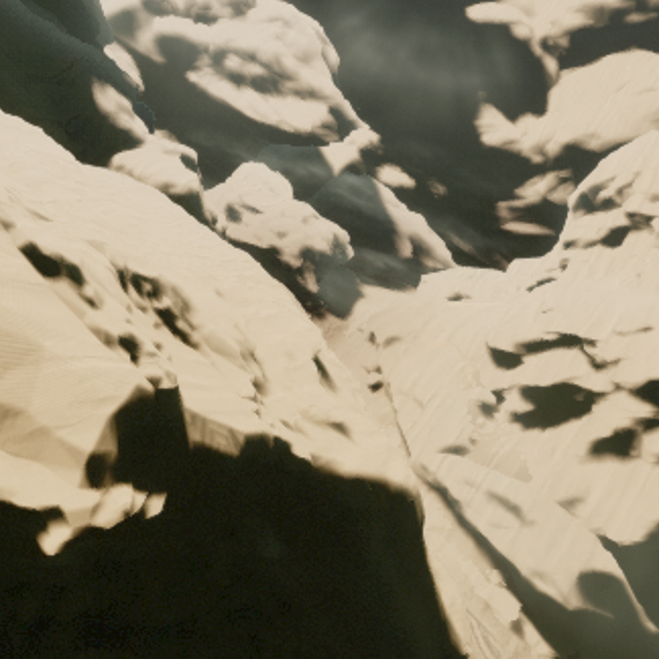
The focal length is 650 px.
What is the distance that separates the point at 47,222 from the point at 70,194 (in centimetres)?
438

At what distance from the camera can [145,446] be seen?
14526 mm

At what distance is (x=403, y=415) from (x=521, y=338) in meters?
9.57

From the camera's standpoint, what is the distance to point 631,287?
5039 cm

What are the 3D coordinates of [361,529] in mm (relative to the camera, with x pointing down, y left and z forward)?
(6848, -967, 22425)

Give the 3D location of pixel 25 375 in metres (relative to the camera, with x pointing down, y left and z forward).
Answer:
(0.92, 6.13, 12.49)

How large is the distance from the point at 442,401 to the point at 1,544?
37353mm

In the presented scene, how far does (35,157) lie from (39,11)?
26.2m

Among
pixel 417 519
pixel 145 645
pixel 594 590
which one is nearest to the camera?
pixel 145 645

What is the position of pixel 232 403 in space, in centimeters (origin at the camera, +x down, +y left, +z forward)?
(212, 283, 1839)

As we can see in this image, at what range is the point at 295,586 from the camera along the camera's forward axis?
20478mm

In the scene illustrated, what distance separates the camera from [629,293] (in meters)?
47.4

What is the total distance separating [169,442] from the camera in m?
15.3

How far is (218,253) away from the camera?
28925 mm

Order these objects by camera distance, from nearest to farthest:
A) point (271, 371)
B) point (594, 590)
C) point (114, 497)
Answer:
point (114, 497) → point (271, 371) → point (594, 590)

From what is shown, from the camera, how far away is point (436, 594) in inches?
1066

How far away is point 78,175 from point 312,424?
16435 mm

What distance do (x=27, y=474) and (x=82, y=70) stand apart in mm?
39531

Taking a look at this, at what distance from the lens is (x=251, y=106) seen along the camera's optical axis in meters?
77.0

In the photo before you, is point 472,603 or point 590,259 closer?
point 472,603

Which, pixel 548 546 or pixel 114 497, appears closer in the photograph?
pixel 114 497

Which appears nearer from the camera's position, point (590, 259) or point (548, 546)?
point (548, 546)

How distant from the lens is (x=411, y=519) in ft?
83.0
